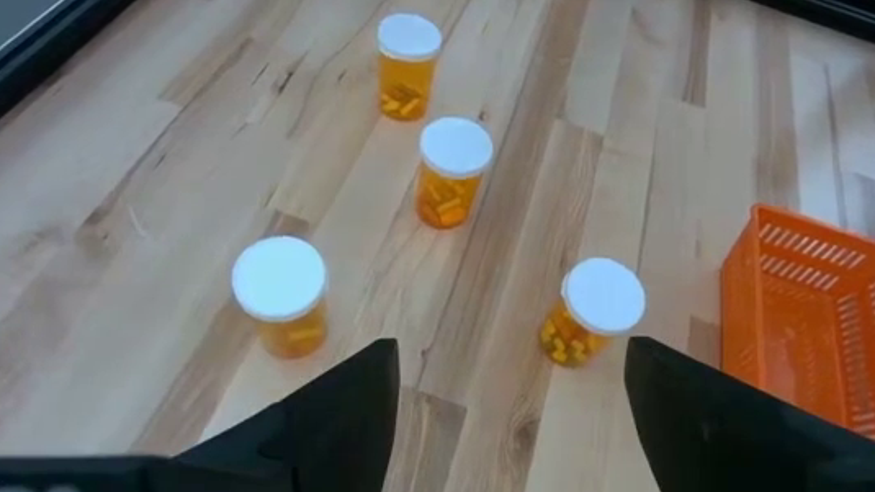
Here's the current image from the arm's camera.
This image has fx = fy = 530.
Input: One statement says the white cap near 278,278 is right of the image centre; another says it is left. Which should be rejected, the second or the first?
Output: the first
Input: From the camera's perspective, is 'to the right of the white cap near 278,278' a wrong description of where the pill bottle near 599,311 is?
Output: no
